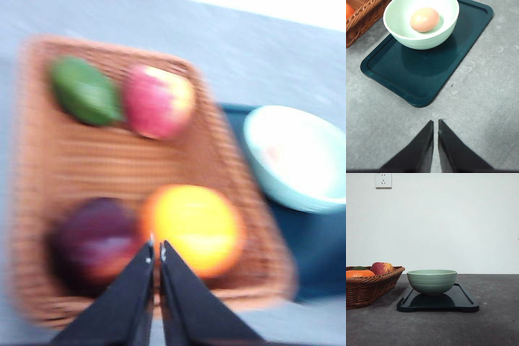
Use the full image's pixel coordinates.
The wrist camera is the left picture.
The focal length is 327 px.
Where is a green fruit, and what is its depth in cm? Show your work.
Pixel: (85, 90)
Opposite edges: (50, 66), (119, 119)
Span in pixels = sqrt((119 - 50)**2 + (119 - 66)**2) = 87 px
True span ~ 9.2 cm
Depth = focal length * true span / span in pixels = 327 * 9.2 / 87 = 34.6 cm
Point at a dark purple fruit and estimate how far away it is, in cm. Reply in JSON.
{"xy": [97, 242], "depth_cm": 21.8}
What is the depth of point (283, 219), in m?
0.367
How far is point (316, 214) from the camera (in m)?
0.386
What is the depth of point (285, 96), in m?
0.545
